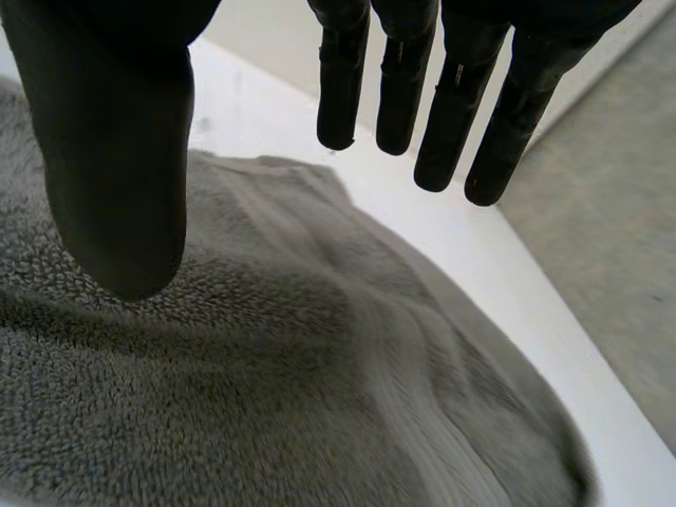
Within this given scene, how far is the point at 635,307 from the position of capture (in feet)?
1.830

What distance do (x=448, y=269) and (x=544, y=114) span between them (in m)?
0.420

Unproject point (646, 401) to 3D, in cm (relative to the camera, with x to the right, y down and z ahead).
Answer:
(39.0, 19.0, 51.4)

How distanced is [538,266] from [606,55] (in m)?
0.369

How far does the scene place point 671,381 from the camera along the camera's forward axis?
50.0 cm

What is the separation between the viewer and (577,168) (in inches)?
27.47

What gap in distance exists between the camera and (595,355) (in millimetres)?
558

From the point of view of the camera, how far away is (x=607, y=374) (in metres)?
0.537

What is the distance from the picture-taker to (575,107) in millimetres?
735

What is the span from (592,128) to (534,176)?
0.118 m

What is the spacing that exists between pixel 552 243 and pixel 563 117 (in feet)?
0.790

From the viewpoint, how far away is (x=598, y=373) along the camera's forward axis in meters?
0.527

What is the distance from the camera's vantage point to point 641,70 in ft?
2.131

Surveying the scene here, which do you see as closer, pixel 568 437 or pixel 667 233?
pixel 568 437

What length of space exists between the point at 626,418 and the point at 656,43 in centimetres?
56.6

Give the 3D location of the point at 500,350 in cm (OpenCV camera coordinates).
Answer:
(18.2, 11.0, 45.5)

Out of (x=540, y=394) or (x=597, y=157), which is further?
(x=597, y=157)

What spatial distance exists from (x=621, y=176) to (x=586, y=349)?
27.3 cm

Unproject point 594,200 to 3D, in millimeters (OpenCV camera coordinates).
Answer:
(413, -79, 655)

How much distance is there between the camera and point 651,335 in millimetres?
532
